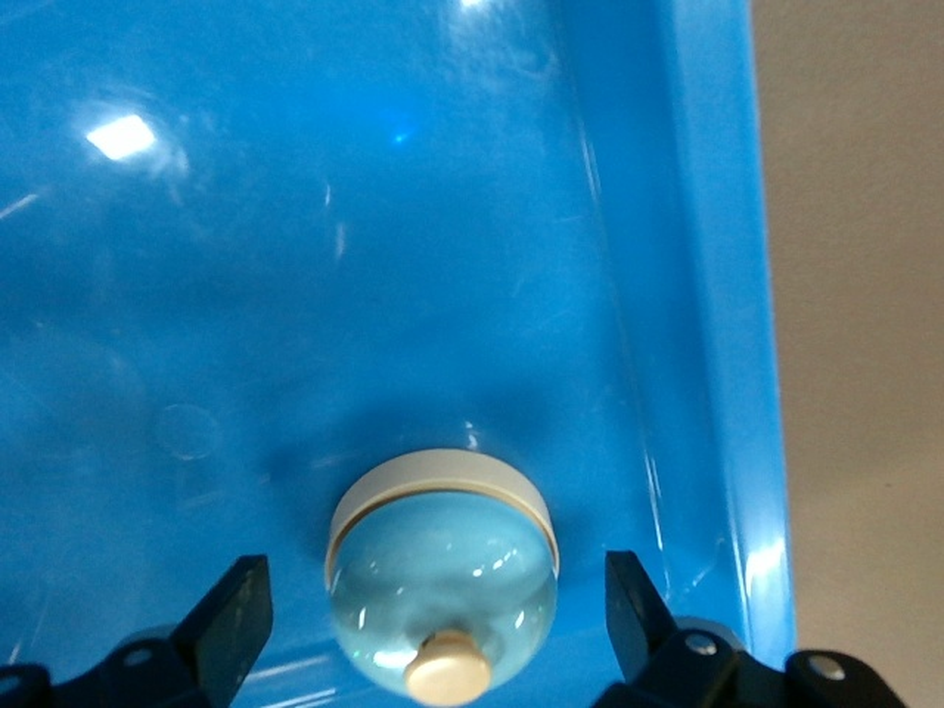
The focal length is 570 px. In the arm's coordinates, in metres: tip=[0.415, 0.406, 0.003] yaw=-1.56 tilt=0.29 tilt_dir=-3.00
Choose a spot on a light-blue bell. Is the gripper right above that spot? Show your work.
Light-blue bell: pixel (443, 583)
Going straight down, the gripper lands at: (437, 564)
Gap right in the picture ≈ 0.002 m
Gap up in the picture ≈ 0.020 m (measured parallel to the ground, though from here the point appears below the landing spot)
Picture right, in the arm's axes = (cos(yaw), sin(yaw)) = (cos(-1.56), sin(-1.56)) = (0.011, -1.000)
Picture up, in the arm's axes = (-sin(yaw), cos(yaw)) = (1.000, 0.011)
Move = gap right × picture right + gap up × picture up = 0.002 × (0.011, -1.000) + 0.020 × (1.000, 0.011) = (0.020, -0.002) m
Target = tip + move = (0.415, 0.406) + (0.020, -0.002) = (0.435, 0.404) m
Distance to move = √(0.020² + (-0.002)²) = 0.02010 m
Lined up (within 0.02 m)? 0.02010 ≥ 0.02, so no
